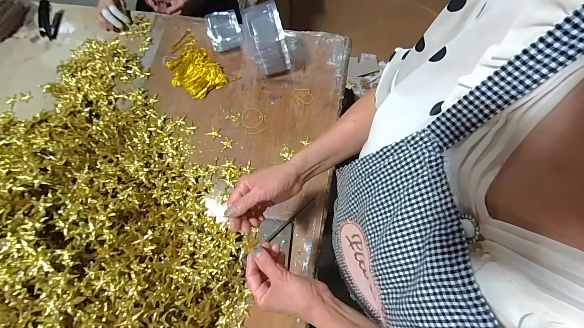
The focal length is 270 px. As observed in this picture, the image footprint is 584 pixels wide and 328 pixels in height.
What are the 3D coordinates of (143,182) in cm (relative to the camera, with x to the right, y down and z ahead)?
(-32.5, 4.1, 57.9)

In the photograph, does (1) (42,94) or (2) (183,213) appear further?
(1) (42,94)

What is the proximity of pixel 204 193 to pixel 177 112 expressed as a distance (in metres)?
0.233

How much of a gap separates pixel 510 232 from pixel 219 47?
0.724m

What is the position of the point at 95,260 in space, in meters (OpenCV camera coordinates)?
(-0.339, 0.167, 0.459)

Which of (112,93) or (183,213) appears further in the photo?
(112,93)

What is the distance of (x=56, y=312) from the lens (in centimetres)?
40.1

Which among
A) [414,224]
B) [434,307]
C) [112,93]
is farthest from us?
[112,93]

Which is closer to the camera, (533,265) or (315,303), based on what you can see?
(533,265)

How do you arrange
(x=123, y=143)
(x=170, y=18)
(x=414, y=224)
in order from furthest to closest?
(x=170, y=18)
(x=123, y=143)
(x=414, y=224)

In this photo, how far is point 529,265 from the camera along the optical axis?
0.157 meters

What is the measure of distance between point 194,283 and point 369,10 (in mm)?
1315

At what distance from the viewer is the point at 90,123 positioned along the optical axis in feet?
2.109

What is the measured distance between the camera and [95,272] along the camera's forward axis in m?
0.450

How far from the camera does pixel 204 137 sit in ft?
2.160

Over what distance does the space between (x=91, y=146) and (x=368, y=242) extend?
628 mm

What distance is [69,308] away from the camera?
40.9 cm

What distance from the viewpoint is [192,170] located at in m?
0.623

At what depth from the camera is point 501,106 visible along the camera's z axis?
0.176 metres

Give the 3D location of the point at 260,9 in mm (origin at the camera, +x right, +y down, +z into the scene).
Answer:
(-71, -356, 608)

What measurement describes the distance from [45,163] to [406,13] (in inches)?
56.00

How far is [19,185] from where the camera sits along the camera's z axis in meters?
0.463

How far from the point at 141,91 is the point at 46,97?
0.272m
